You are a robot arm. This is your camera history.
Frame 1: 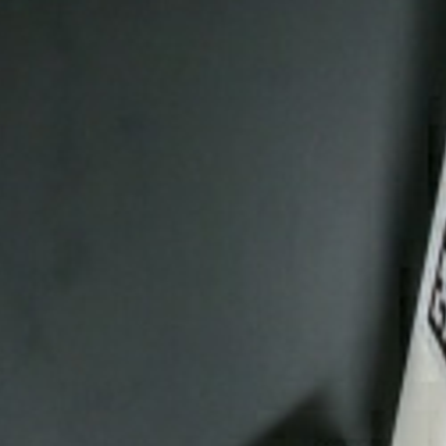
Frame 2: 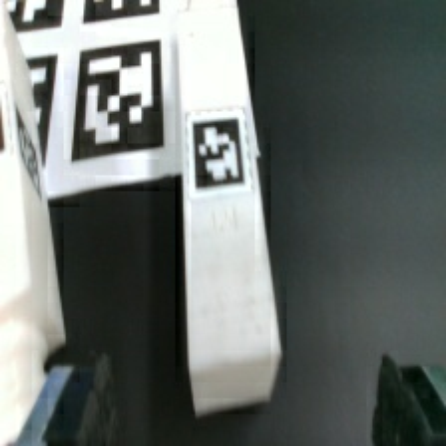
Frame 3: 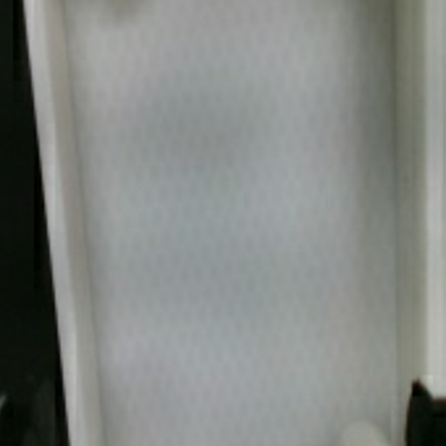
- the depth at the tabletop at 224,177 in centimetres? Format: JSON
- {"estimate_cm": 18.4}
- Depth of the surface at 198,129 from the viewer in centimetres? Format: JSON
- {"estimate_cm": 18.0}
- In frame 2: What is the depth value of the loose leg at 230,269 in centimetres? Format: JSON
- {"estimate_cm": 11.0}
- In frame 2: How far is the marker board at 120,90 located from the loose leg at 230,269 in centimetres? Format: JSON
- {"estimate_cm": 10.4}
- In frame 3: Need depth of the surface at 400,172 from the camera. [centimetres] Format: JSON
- {"estimate_cm": 18.3}
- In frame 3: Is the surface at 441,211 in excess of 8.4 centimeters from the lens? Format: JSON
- {"estimate": true}
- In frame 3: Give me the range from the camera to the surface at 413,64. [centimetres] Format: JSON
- {"estimate_cm": 16.7}
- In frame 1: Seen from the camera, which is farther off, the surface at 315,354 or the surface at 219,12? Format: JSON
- {"estimate": "surface at 315,354"}
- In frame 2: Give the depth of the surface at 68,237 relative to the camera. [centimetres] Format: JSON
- {"estimate_cm": 14.9}
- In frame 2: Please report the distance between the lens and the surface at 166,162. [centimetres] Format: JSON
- {"estimate_cm": 16.3}
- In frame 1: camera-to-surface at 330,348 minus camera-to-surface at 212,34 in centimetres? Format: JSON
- {"estimate_cm": 2.5}
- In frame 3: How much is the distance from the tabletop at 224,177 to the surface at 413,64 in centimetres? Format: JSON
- {"estimate_cm": 8.0}
